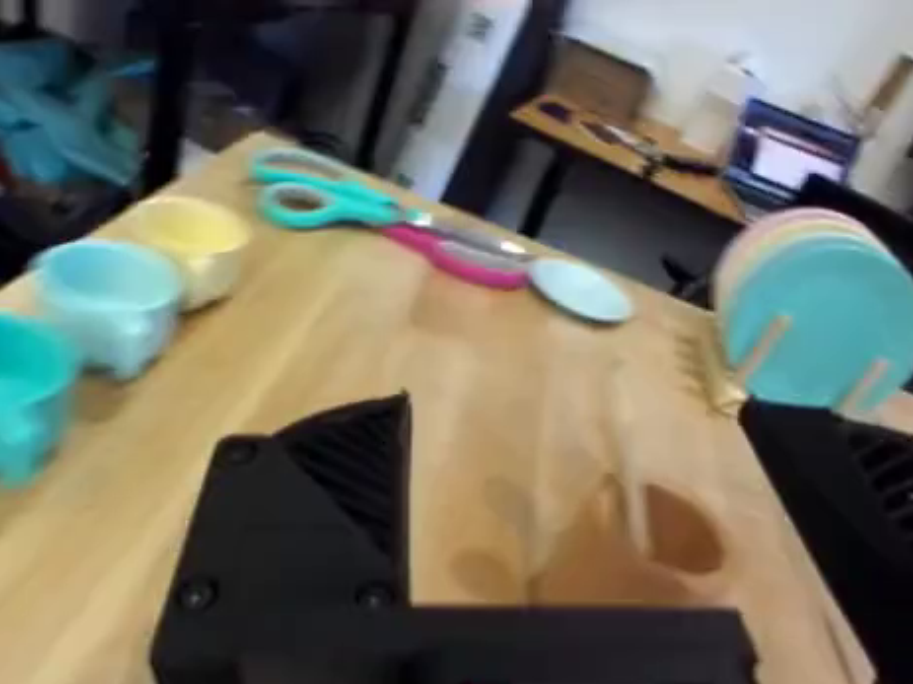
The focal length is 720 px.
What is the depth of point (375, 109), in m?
2.229
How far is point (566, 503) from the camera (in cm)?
34.5
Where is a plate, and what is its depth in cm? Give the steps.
Position in the image: (568, 282)
Edges: (531, 265), (631, 316)
Apparent span = sqrt((631 - 531)**2 + (316 - 265)**2) = 112 px
True span ~ 8.2 cm
Distance from the camera = focal length * true span / apparent span = 720 * 8.2 / 112 = 52.7 cm
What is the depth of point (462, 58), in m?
1.898
